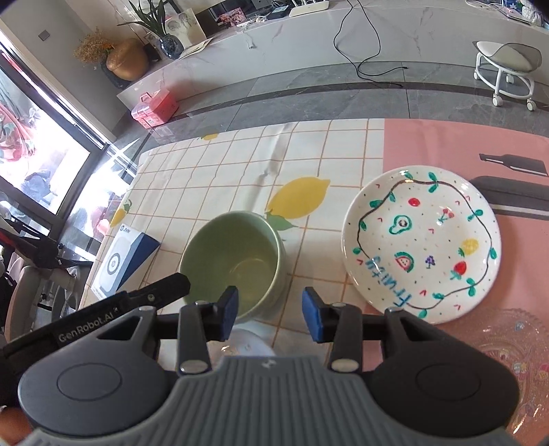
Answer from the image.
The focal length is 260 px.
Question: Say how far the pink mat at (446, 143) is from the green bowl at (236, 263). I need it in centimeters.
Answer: I get 25.0cm.

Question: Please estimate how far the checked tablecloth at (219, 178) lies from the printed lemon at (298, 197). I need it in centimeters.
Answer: approx 11.8cm

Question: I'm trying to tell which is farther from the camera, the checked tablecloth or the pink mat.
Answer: It's the checked tablecloth.

